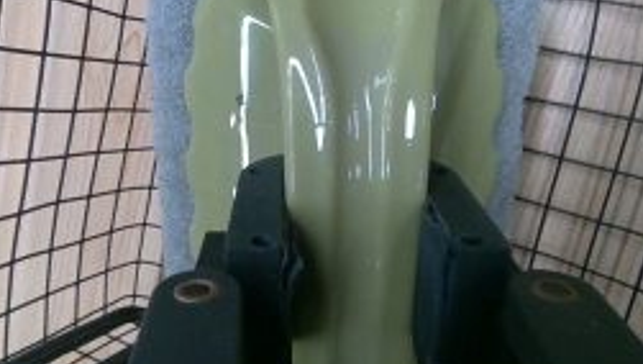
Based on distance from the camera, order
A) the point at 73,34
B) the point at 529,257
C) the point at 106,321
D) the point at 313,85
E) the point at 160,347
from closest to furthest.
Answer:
the point at 160,347 → the point at 313,85 → the point at 529,257 → the point at 106,321 → the point at 73,34

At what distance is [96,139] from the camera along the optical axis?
194 millimetres

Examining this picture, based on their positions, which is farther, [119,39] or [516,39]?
[119,39]

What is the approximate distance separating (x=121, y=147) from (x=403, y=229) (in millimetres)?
135

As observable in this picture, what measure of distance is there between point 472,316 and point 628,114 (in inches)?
3.47

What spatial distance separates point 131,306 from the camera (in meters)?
0.188

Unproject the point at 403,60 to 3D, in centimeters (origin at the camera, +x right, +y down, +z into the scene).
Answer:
(1.2, -1.8, 8.2)

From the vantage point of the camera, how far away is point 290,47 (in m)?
0.083

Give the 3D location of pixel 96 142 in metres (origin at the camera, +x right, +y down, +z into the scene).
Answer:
(-0.081, -0.014, 0.194)

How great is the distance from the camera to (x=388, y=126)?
3.26 inches

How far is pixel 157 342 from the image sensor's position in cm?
6.2

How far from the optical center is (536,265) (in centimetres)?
15.0

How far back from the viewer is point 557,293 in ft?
0.239

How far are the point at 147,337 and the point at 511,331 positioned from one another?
0.045m

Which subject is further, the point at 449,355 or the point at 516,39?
the point at 516,39

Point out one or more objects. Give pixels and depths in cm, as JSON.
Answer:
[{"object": "light scrubber", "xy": [347, 67], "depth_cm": 8.3}]

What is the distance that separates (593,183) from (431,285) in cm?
8.2

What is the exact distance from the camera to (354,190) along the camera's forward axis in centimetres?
8.4
